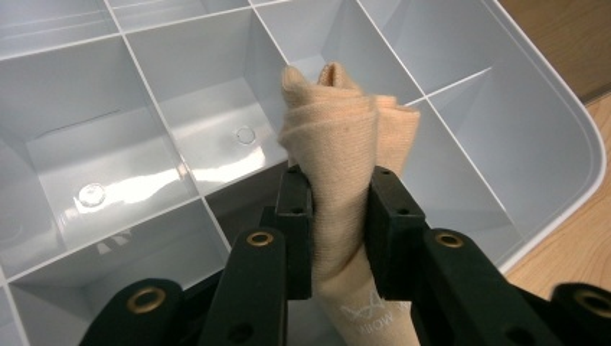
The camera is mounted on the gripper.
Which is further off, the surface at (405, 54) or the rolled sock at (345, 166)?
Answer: the surface at (405, 54)
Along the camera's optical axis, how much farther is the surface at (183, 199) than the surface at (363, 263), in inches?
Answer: around 2.8 inches
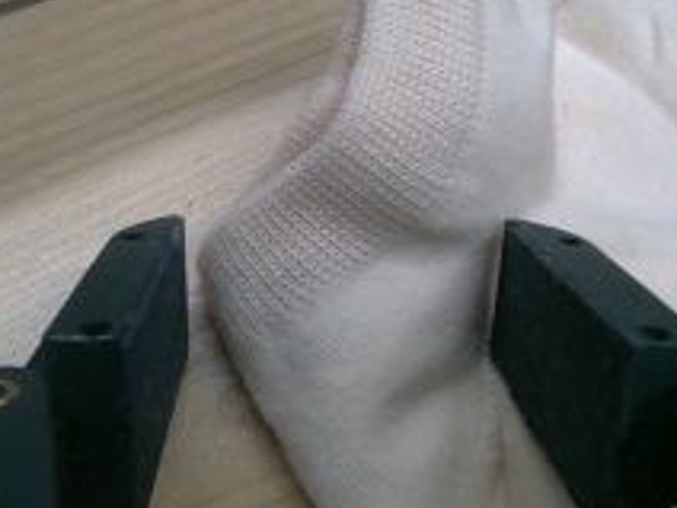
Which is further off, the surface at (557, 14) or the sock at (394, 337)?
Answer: the surface at (557, 14)
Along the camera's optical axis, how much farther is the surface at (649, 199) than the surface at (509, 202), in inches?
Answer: around 1.4 inches
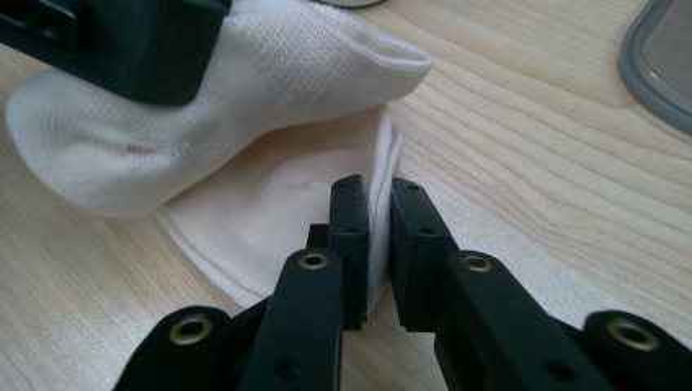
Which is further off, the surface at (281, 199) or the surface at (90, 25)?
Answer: the surface at (281, 199)
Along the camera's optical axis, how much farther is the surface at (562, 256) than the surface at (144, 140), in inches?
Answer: around 1.1 inches
